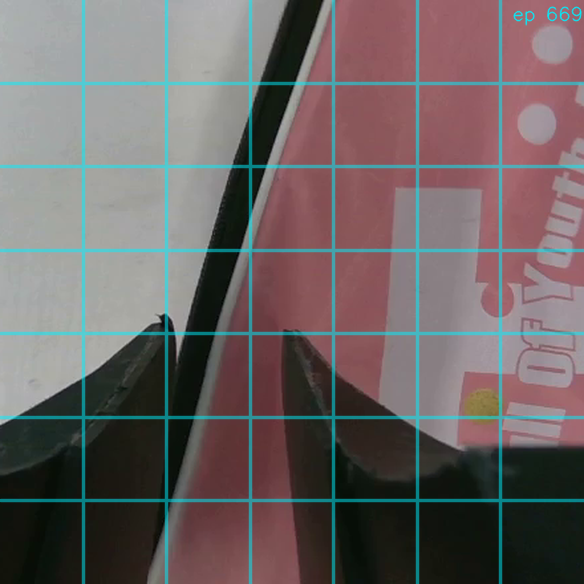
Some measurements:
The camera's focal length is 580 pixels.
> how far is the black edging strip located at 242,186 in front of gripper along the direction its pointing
3.4 in forward.
